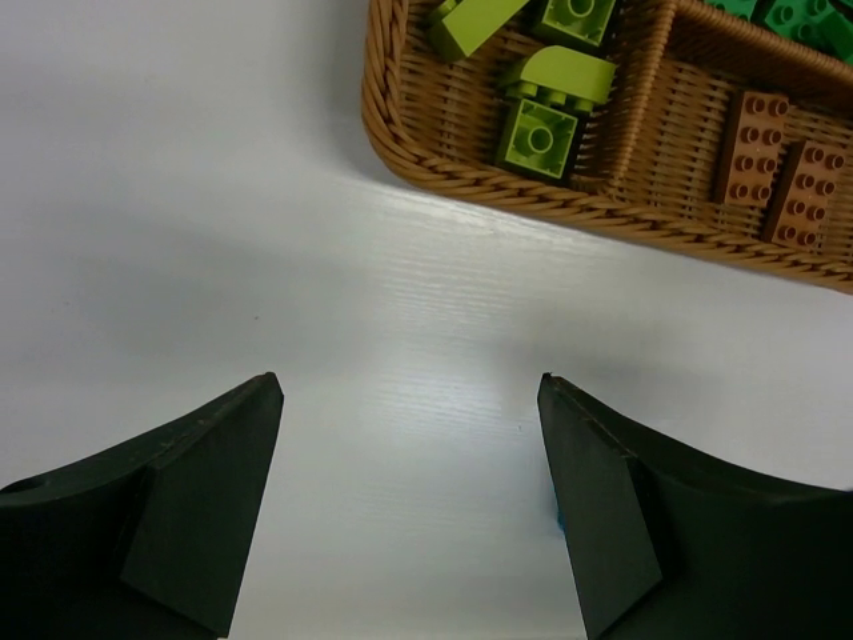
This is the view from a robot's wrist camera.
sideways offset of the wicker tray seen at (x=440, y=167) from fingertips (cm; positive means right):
+1
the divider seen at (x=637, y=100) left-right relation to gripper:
right
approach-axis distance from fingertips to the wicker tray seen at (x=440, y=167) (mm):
116
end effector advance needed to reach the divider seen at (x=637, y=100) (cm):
15
